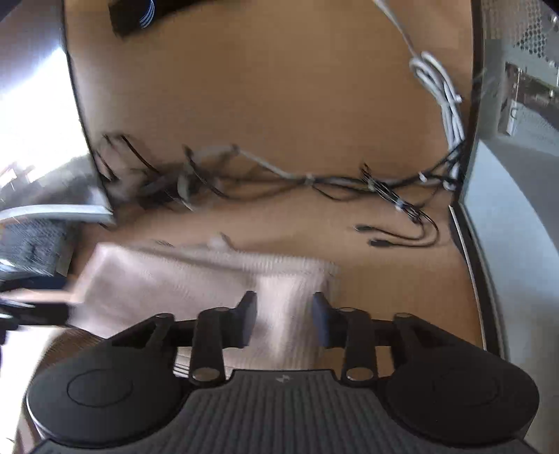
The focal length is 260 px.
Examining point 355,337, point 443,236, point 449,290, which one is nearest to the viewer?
point 355,337

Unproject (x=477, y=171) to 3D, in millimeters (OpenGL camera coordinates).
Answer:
(213, 76, -224)

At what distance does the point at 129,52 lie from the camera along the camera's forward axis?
0.276m

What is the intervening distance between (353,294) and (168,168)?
1.128ft

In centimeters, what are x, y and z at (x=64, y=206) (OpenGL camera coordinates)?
(-27.7, 4.4, -24.5)

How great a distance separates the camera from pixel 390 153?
309mm

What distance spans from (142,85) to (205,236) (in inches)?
10.78

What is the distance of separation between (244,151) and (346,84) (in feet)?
0.535

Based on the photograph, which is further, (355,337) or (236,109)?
(236,109)

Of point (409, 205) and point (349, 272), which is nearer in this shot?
point (349, 272)

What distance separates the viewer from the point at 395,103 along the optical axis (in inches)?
10.53

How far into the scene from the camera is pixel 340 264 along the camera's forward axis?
0.234m

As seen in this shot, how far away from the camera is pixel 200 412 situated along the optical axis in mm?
43

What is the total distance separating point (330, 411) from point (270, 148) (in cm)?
33.9

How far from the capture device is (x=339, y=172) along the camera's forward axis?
33.7 centimetres

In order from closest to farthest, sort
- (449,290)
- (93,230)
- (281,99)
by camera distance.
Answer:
(449,290) < (281,99) < (93,230)

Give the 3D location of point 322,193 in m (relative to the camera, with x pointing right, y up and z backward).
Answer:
(0.048, 0.057, -0.315)

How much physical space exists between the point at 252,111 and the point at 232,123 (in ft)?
0.109

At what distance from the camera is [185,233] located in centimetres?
30.7

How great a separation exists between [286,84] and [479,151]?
0.792ft

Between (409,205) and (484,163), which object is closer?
(484,163)

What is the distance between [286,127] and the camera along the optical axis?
32.2 centimetres

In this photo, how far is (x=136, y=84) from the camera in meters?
0.314
